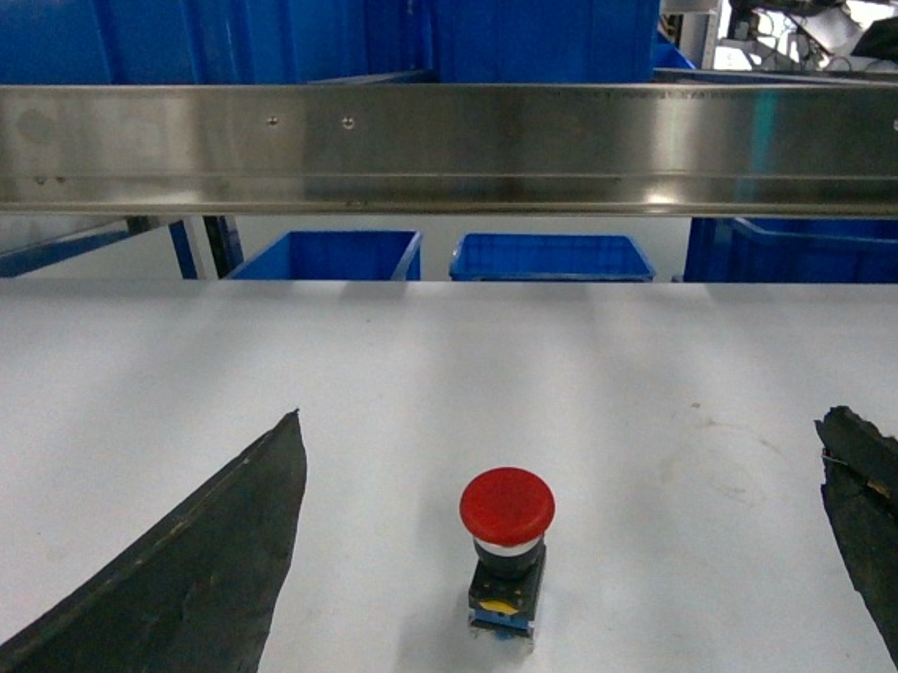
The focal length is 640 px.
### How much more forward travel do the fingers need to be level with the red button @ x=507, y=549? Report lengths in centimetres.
The red button @ x=507, y=549: 9.3 centimetres.

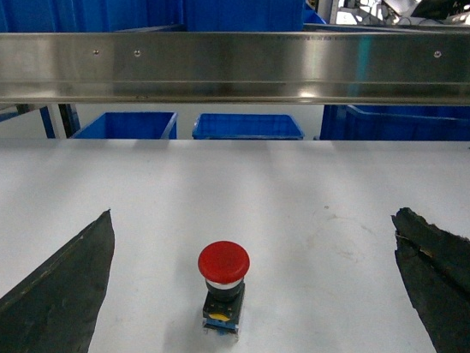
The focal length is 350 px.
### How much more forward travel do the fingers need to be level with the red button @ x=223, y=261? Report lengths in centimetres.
The red button @ x=223, y=261: 10.7 centimetres.

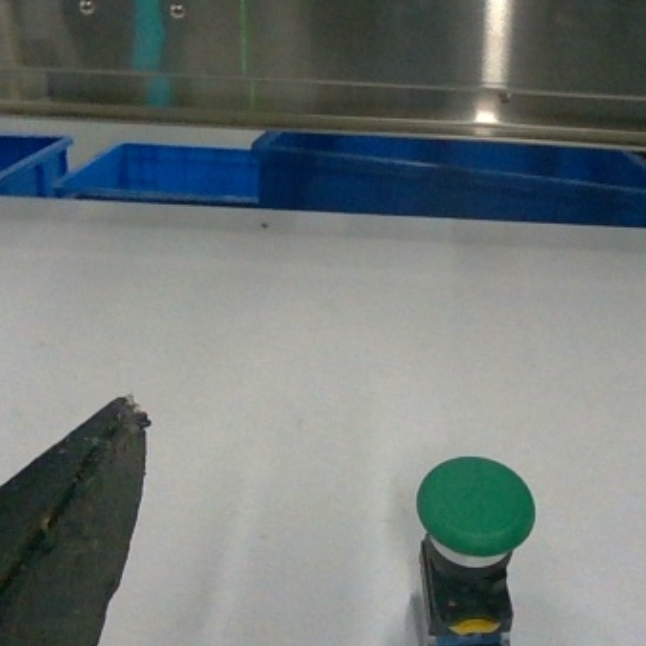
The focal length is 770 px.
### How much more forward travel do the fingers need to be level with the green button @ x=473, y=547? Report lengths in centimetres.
The green button @ x=473, y=547: 8.2 centimetres.

